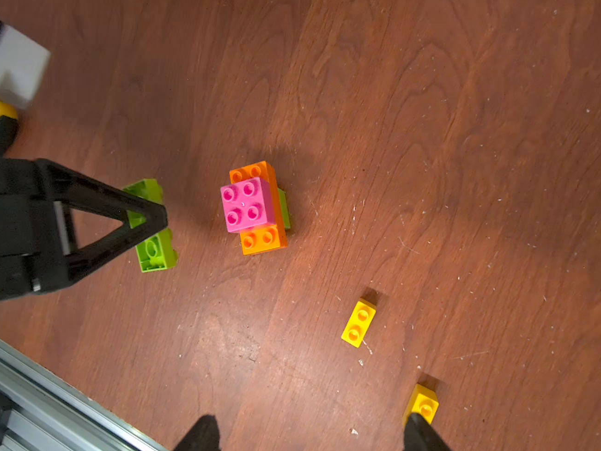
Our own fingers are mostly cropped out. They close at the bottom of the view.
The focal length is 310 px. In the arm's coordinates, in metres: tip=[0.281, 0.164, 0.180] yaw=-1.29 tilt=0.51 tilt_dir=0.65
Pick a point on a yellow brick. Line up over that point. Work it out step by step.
Yellow brick: pixel (363, 314)
Where the gripper would land: (352, 329)
Gap right in the image ≈ 0.007 m
Gap up in the image ≈ 0.010 m
Image right, in the arm's axes = (cos(yaw), sin(yaw)) = (cos(-1.29), sin(-1.29)) = (0.277, -0.961)
Image up, in the arm's axes = (-sin(yaw), cos(yaw)) = (0.961, 0.277)
Move = gap right · image right + gap up · image up = 0.007 · (0.277, -0.961) + 0.010 · (0.961, 0.277) = (0.012, -0.004) m
New position = tip + move = (0.281, 0.164) + (0.012, -0.004) = (0.293, 0.160) m
Distance to move = √(0.012² + (-0.004)²) = 0.013 m
Lined up already (within 0.02 m)? 0.013 < 0.02, so yes
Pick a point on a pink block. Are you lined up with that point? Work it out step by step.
Pink block: pixel (246, 197)
Where the gripper would land: (352, 329)
Gap right in the image ≈ -0.074 m
Gap up in the image ≈ 0.091 m
Image right, in the arm's axes = (cos(yaw), sin(yaw)) = (cos(-1.29), sin(-1.29)) = (0.277, -0.961)
Image up, in the arm's axes = (-sin(yaw), cos(yaw)) = (0.961, 0.277)
Move = gap right · image right + gap up · image up = -0.074 · (0.277, -0.961) + 0.091 · (0.961, 0.277) = (0.067, 0.096) m
New position = tip + move = (0.281, 0.164) + (0.067, 0.096) = (0.348, 0.260) m
Distance to move = √(0.067² + 0.096²) = 0.117 m
Lined up (within 0.02 m)? 0.117 ≥ 0.02, so no
